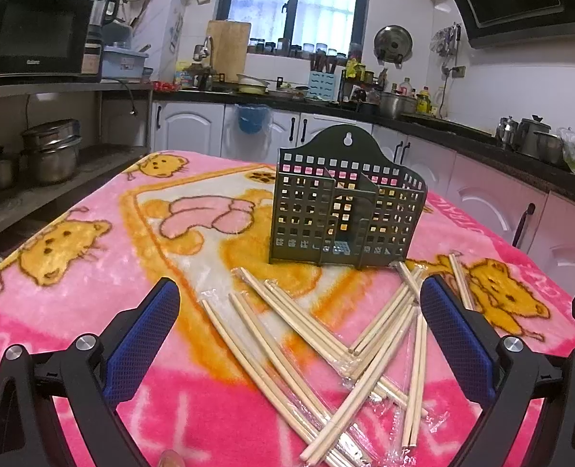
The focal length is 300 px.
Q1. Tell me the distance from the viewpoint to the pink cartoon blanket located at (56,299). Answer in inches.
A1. I'd estimate 8.4 in.

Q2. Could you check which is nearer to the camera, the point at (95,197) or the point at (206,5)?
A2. Should be the point at (95,197).

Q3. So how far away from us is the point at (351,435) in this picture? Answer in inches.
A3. The depth is 6.2 in.

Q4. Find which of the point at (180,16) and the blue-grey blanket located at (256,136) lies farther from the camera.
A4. I don't see any blue-grey blanket in this image.

